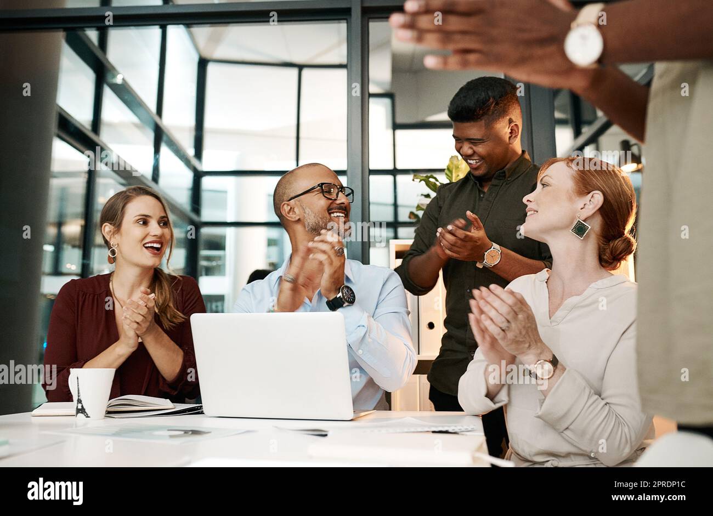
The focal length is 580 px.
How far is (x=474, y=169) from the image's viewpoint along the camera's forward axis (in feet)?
7.70

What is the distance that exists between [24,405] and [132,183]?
127 centimetres

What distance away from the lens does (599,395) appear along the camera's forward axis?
4.76 ft

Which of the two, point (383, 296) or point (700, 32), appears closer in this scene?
point (700, 32)

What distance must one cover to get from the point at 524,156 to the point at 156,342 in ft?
5.27

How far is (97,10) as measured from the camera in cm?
297

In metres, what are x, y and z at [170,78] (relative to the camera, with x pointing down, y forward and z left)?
(-0.95, 3.06, 0.98)

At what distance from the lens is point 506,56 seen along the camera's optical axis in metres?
0.85

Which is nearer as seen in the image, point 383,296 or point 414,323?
point 383,296

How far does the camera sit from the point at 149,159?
297 centimetres

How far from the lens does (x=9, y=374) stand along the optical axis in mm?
3010

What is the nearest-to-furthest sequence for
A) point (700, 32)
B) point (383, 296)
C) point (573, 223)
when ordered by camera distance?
point (700, 32), point (573, 223), point (383, 296)

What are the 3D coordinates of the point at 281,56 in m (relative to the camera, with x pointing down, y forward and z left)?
(-1.04, 3.00, 0.39)

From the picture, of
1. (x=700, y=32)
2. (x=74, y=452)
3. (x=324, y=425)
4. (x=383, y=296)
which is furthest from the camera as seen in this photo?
(x=383, y=296)

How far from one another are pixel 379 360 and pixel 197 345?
0.61 m

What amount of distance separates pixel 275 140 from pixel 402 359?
1513mm

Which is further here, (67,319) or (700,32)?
(67,319)

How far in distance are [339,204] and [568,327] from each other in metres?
1.16

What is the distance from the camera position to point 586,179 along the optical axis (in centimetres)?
170

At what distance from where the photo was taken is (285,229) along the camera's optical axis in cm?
278

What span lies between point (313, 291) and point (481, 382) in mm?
921

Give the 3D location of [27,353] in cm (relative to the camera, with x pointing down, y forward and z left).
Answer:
(49, 293, 167)

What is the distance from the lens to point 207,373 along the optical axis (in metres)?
1.50
